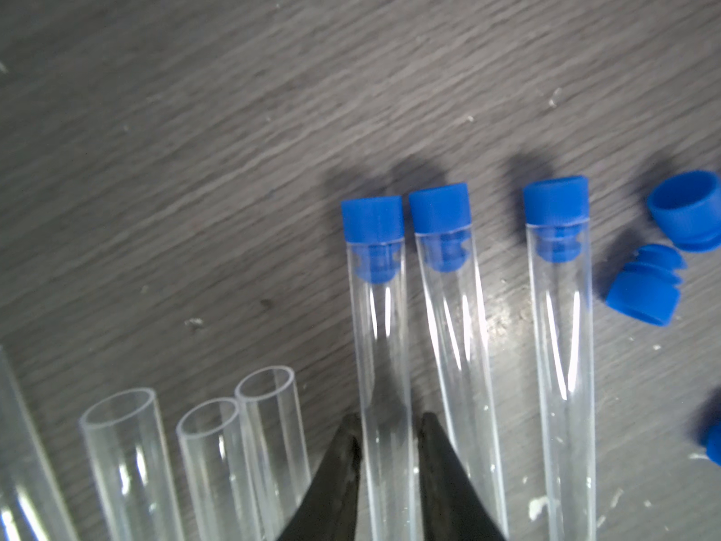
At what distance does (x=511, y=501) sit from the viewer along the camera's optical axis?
10.8 centimetres

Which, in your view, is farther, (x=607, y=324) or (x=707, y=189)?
(x=607, y=324)

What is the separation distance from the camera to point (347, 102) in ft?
0.259

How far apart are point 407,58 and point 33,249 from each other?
0.107m

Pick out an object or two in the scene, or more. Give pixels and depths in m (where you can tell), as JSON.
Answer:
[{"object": "clear test tube", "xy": [381, 337]}, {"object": "blue stopper", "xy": [371, 220], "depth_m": 0.076}]

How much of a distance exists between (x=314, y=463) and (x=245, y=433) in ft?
0.079

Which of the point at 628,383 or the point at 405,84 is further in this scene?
the point at 628,383

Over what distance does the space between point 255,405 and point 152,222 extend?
0.056m

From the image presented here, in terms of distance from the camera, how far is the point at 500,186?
85 mm

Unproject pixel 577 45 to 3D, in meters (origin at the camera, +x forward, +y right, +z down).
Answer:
(0.078, 0.060, -0.058)

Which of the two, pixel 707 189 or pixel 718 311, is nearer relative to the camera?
pixel 707 189

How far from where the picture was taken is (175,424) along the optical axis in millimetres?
96

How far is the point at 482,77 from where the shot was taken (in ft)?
0.258

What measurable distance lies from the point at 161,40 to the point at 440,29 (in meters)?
0.069

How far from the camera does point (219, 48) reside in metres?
0.076

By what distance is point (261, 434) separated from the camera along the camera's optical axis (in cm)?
9.5

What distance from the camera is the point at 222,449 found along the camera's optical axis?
9.5 centimetres

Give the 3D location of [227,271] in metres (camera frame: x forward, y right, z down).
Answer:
(0.087, -0.037, 0.000)
